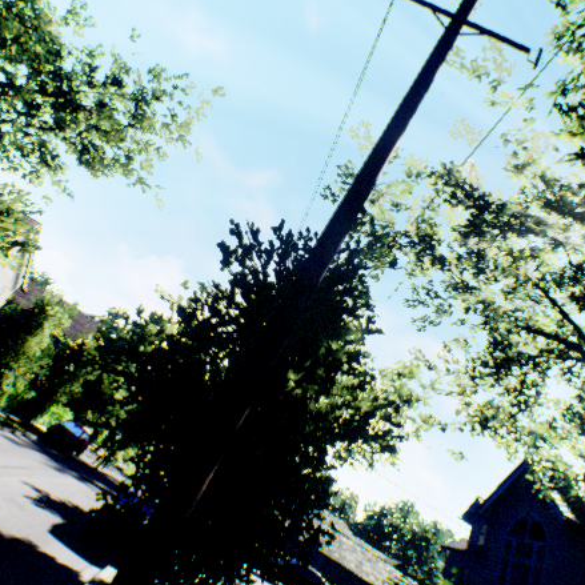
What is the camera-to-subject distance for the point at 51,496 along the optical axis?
14.8 m

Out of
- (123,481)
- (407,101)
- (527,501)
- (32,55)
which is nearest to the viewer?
(407,101)

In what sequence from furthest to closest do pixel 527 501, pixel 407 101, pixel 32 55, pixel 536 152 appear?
pixel 32 55 → pixel 527 501 → pixel 536 152 → pixel 407 101

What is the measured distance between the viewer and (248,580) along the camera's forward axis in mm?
5037

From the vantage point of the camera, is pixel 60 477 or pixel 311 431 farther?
pixel 60 477

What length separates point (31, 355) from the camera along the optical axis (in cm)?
2003

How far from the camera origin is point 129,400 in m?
5.67

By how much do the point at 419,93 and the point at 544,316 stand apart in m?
10.4

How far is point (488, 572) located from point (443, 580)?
52.7 feet

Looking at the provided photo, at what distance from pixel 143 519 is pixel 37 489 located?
1346cm

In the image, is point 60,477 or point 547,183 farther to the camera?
point 60,477

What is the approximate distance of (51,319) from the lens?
20.5 meters

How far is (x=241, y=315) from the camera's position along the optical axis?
5.60 m

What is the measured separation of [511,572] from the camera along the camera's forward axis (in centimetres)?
1717

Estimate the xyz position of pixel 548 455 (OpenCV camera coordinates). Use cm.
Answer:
(729, 453, 1303)

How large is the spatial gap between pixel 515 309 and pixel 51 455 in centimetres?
2371

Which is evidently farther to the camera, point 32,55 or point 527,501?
point 32,55

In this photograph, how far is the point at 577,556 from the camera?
50.1 feet

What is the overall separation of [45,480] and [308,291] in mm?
17578

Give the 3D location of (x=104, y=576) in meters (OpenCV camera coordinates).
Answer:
(-4.40, 6.50, 10.46)

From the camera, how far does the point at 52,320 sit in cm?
2032

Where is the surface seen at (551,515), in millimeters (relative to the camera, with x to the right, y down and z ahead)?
(9218, 7813, 16541)

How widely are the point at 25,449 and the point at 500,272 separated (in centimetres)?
2120
